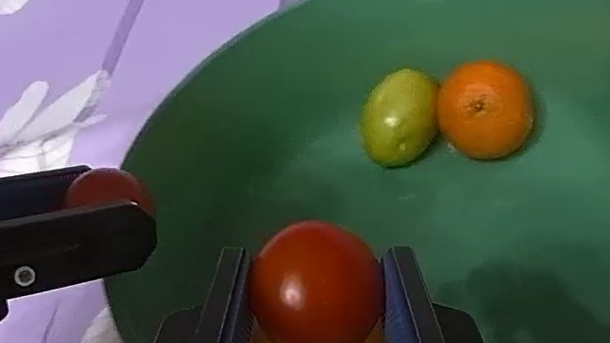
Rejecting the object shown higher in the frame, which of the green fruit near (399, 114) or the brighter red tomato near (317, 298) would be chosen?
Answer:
The brighter red tomato
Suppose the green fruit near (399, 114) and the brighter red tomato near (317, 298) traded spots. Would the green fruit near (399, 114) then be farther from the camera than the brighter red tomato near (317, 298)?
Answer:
No
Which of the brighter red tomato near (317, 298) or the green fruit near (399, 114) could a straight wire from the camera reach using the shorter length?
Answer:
The brighter red tomato
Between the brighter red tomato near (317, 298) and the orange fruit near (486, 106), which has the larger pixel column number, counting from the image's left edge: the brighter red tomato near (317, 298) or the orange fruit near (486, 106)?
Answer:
The orange fruit
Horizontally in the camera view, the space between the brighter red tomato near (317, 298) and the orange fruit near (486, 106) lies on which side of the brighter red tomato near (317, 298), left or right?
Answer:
Right
